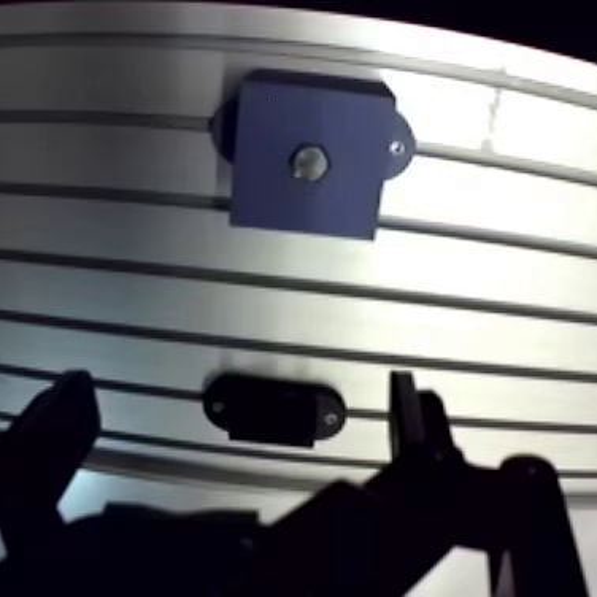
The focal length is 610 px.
[INFO] the black fixture at (275, 408) actual length: 10.5 centimeters
[INFO] estimated width of the black fixture at (275, 408): 4.7 centimeters
[INFO] the black fixture at (275, 408) distance from viewpoint: 42.9 centimeters
